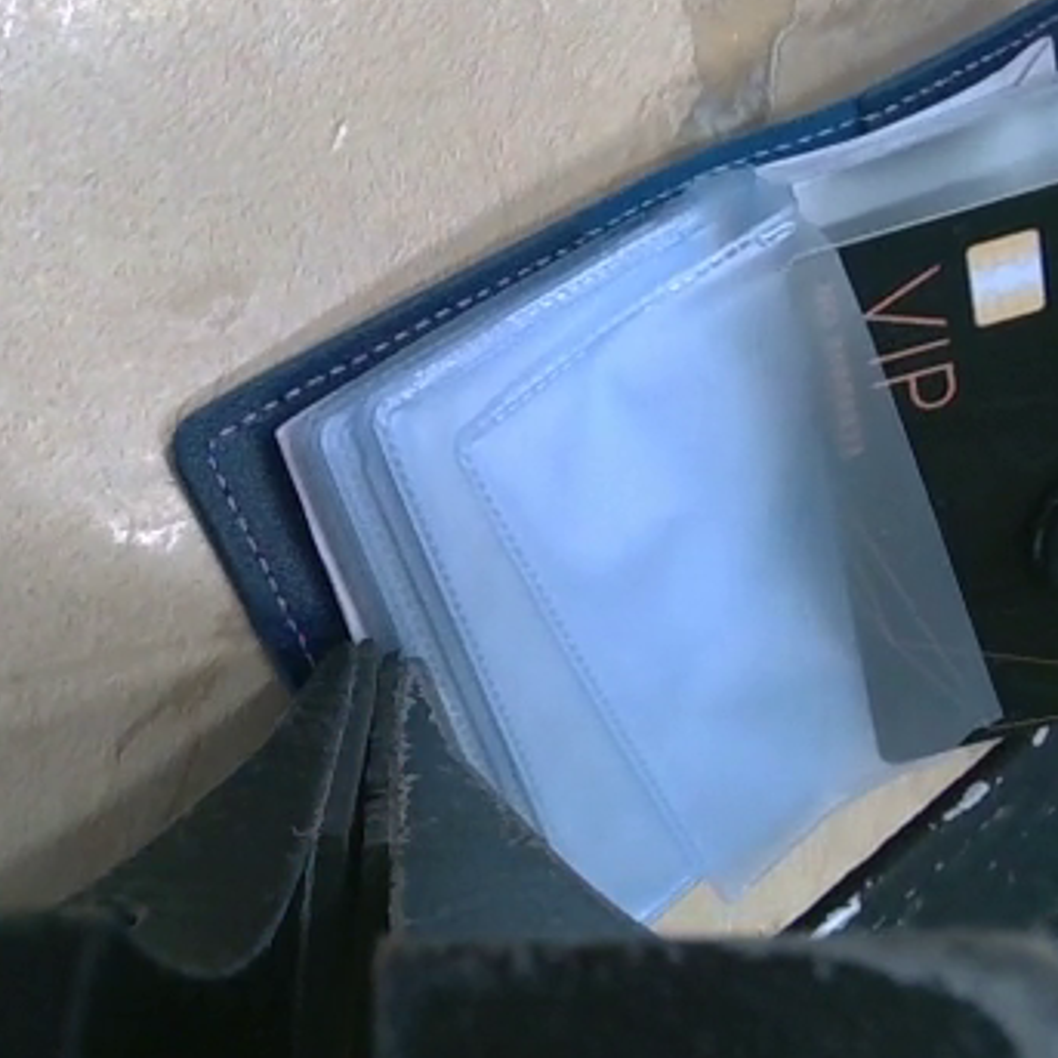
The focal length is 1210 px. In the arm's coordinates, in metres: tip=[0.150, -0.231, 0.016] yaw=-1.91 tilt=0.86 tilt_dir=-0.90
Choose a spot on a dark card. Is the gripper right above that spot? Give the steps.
Dark card: at (1044, 316)
Spot straight below the gripper: (354, 665)
Offset right in the image ≈ 0.076 m
Offset up in the image ≈ 0.044 m
Image right, in the arm's axes = (cos(yaw), sin(yaw)) = (cos(-1.91), sin(-1.91)) = (-0.333, -0.943)
Image up, in the arm's axes = (-sin(yaw), cos(yaw)) = (0.943, -0.333)
Move = offset right · image right + offset up · image up = 0.076 · (-0.333, -0.943) + 0.044 · (0.943, -0.333) = (0.016, -0.086) m
Target = tip + move = (0.150, -0.231) + (0.016, -0.086) = (0.166, -0.317) m
Distance to move = √(0.016² + (-0.086)²) = 0.087 m
Lined up (within 0.02 m)? 0.087 ≥ 0.02, so no
